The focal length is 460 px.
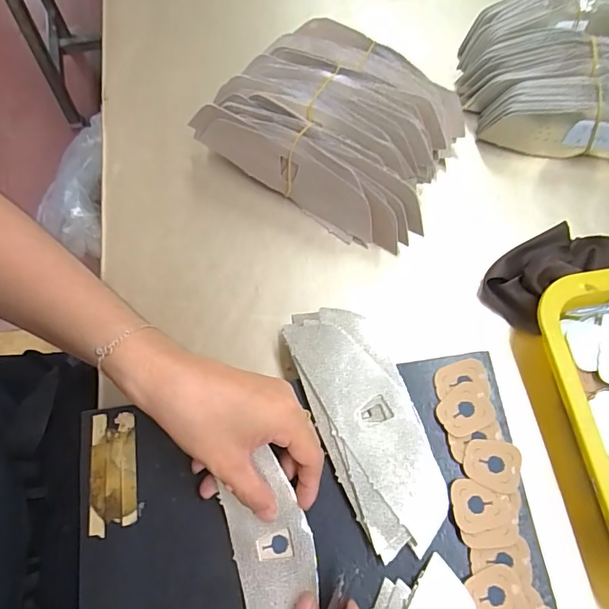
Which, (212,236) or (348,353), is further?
(212,236)

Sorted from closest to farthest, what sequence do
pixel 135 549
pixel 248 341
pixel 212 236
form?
pixel 135 549
pixel 248 341
pixel 212 236

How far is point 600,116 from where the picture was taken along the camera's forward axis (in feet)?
1.257

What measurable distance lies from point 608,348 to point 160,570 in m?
0.360

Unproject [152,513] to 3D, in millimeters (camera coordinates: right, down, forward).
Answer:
(-104, 144, 314)

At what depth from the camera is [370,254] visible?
0.400 metres

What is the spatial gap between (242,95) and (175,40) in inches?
6.33

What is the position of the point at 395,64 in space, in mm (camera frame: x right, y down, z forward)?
(82, -211, 420)

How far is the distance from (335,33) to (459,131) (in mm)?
143

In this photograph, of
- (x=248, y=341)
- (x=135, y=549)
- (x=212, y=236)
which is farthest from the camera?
(x=212, y=236)

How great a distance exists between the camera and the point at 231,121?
391 mm

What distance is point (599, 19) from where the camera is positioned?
42.3cm

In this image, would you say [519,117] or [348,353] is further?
[519,117]

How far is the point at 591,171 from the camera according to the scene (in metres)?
0.419

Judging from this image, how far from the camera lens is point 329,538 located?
30.1 centimetres

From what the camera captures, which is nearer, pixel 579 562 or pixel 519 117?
pixel 579 562

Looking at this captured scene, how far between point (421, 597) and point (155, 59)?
524 mm

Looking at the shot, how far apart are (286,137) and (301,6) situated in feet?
0.677

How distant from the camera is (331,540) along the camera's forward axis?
30.0 cm

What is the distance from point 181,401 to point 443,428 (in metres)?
0.181

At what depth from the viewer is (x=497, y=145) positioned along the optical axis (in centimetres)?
42.9

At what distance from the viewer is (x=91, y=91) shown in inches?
57.28

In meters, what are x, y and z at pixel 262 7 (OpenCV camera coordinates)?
(-0.042, -0.305, 0.503)
